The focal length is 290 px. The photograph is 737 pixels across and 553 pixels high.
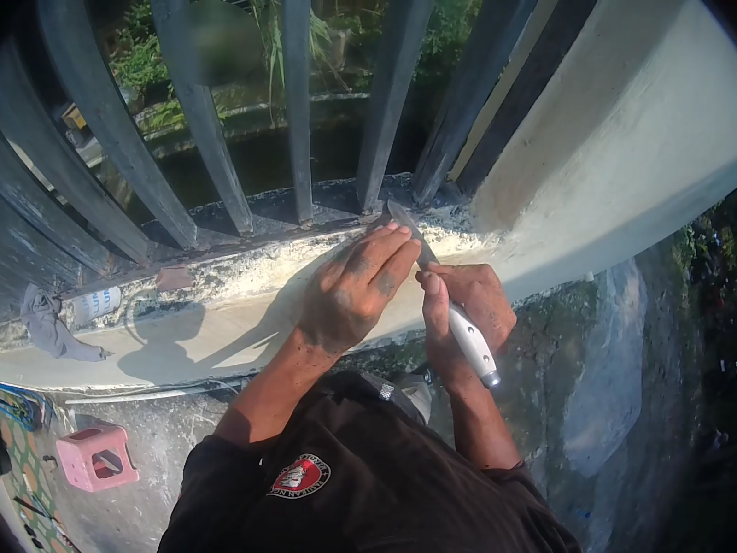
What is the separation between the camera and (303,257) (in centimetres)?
29.9

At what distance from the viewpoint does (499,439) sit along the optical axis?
0.972ft

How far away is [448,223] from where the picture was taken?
324 mm

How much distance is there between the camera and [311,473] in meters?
0.228

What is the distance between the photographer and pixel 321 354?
26.9 centimetres

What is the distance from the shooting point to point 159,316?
256mm

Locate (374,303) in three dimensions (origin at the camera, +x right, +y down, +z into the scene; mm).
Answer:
(5, 21, 221)

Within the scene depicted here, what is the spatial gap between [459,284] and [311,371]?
169 mm

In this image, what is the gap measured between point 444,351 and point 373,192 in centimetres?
15.9

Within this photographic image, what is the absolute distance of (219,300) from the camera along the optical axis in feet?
0.899

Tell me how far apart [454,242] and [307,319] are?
0.184m

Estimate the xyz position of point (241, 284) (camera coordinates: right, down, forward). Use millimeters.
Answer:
(-136, 9, 283)

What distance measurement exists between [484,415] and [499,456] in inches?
3.77

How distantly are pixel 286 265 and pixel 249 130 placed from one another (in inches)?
51.57

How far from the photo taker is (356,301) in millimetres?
219

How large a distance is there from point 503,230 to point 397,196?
12.7 cm

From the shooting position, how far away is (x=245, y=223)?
24.7cm

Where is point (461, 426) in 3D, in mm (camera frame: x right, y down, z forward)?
(118, 190, 309)
